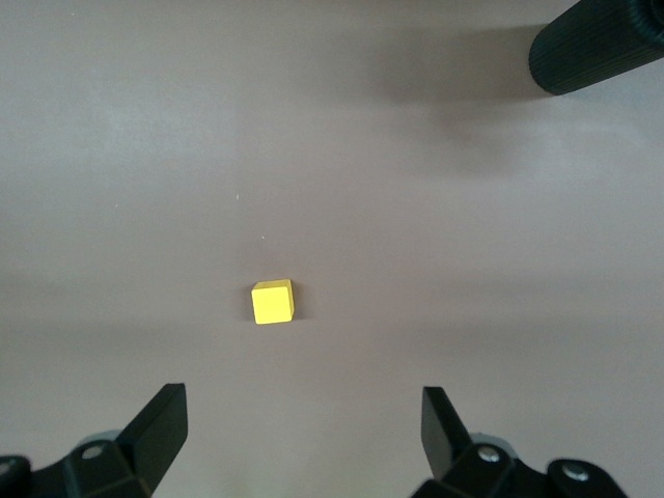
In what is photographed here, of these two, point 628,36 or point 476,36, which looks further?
point 476,36

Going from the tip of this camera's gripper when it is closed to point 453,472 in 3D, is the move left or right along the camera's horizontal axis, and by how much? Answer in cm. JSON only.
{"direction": "right", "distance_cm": 4.1}

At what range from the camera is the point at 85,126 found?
21.64 inches

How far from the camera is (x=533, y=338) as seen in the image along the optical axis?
1.988ft

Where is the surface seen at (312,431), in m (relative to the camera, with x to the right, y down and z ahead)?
(-0.034, 0.284, 0.629)

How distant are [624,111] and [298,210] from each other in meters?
0.475

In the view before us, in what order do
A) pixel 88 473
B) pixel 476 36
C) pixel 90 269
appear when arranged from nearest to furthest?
pixel 88 473, pixel 476 36, pixel 90 269

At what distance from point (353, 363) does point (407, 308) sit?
0.118 meters

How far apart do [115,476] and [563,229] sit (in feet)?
2.039

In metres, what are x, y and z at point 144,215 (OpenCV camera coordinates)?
(-0.271, -0.050, 0.571)

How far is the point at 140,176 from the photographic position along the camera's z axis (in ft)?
1.844

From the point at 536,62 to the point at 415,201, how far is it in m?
0.236

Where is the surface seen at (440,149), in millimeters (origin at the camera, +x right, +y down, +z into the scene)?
(148, -141, 560)

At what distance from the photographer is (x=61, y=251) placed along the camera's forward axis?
578mm

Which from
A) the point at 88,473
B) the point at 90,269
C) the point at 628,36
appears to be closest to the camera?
the point at 88,473

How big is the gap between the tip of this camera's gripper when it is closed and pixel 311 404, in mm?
492

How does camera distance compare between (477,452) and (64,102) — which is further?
(64,102)

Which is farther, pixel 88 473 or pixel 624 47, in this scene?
pixel 624 47

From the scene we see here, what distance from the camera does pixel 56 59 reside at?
1.755ft

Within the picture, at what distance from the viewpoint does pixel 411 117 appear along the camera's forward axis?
55.2 centimetres

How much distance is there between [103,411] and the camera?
0.620 m

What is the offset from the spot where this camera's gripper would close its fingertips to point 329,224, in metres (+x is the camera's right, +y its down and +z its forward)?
(0.003, -0.097, 0.412)

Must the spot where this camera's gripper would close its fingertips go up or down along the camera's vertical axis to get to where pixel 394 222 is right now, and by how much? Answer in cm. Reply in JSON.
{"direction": "up", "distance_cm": 10.0}

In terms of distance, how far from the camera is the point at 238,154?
558 mm

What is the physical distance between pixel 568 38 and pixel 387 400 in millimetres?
530

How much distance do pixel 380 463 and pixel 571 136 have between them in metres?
0.570

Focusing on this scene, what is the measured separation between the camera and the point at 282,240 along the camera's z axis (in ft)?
1.899
